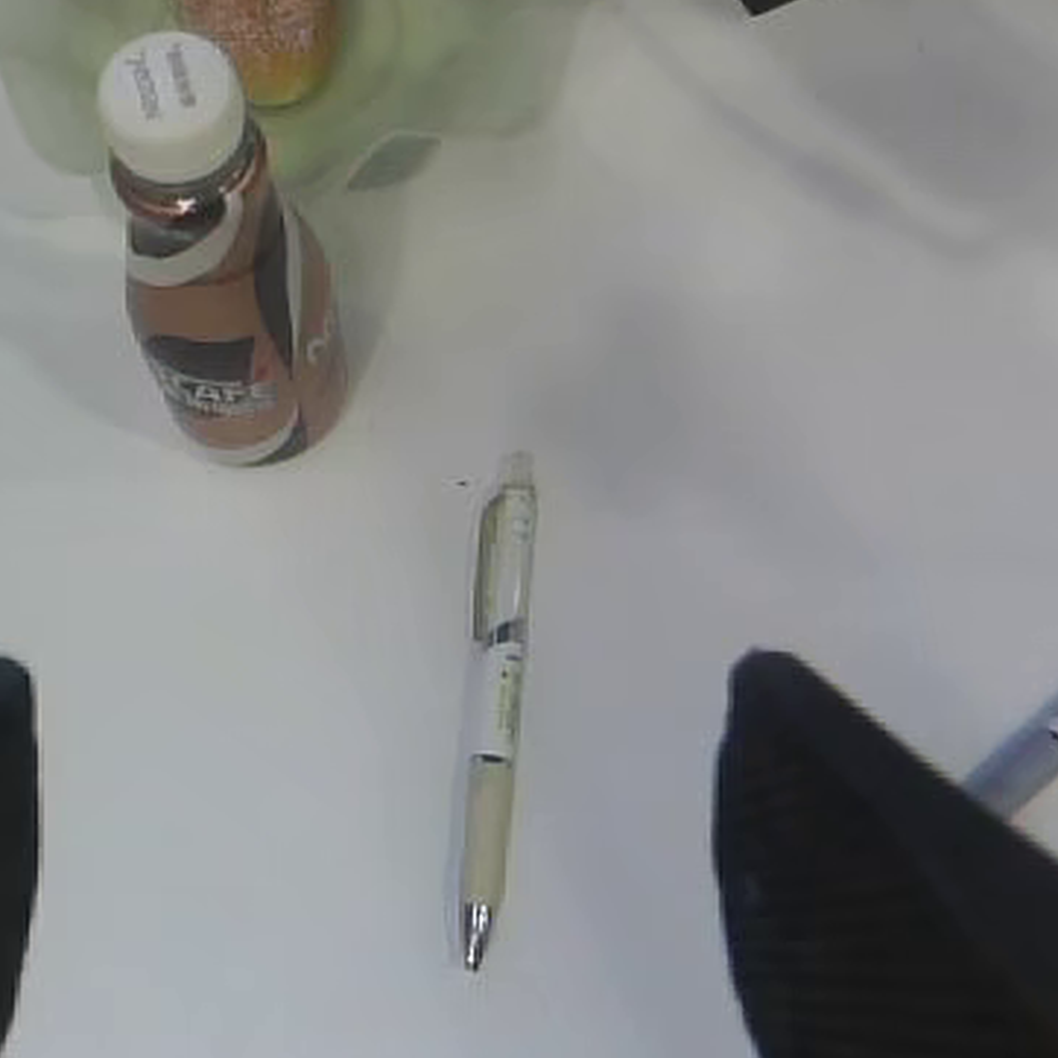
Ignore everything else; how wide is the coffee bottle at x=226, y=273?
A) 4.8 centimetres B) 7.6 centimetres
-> A
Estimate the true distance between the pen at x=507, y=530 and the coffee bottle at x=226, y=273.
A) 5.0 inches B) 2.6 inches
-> A
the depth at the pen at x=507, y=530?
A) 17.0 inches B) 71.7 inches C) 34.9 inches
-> A
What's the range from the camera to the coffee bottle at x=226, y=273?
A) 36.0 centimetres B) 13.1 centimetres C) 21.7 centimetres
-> A
